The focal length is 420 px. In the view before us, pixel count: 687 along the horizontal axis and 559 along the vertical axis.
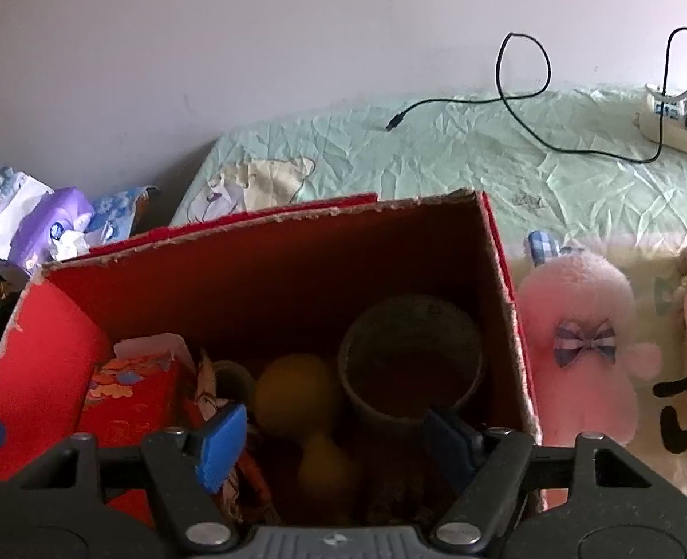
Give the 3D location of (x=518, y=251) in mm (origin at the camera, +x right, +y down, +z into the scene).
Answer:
(145, -24, 333)

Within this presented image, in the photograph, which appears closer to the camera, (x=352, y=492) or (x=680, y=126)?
(x=352, y=492)

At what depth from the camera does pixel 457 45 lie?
47.9 cm

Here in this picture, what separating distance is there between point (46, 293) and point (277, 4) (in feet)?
1.412

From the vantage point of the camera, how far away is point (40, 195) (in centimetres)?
52.3

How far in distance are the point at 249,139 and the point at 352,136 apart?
15.4 cm

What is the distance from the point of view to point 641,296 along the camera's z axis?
27.5cm

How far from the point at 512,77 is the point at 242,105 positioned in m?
0.378

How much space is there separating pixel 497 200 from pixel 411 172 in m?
0.098

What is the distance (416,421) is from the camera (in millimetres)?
198

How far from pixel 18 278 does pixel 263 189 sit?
1.230 feet

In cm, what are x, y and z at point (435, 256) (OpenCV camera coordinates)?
(5.0, -1.3, 22.8)

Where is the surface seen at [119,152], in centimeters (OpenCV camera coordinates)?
(-37.5, -21.9, 63.2)

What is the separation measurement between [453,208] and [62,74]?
2.159 feet

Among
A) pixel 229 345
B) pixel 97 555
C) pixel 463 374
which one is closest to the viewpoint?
pixel 97 555

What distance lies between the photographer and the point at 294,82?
540mm

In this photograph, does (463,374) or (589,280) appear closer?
(589,280)

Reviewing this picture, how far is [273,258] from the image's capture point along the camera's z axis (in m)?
0.236

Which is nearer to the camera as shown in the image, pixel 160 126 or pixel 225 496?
pixel 225 496

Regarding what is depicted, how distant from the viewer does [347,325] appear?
28.0 cm

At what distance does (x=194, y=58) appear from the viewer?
51.3 centimetres

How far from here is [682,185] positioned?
0.338m

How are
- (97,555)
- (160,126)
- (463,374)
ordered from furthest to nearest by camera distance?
1. (160,126)
2. (463,374)
3. (97,555)
